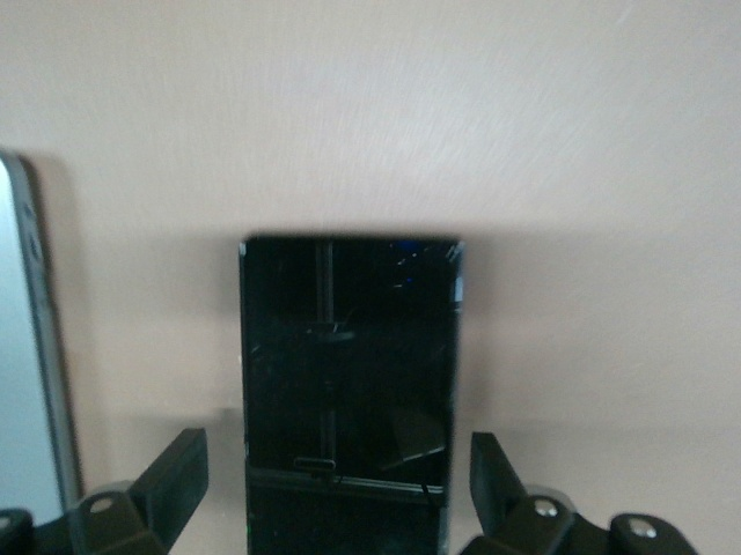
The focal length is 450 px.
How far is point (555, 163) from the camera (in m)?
0.14
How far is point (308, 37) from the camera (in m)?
0.14
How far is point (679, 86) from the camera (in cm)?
13.3
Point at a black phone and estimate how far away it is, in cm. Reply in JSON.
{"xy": [347, 347], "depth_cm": 14.1}
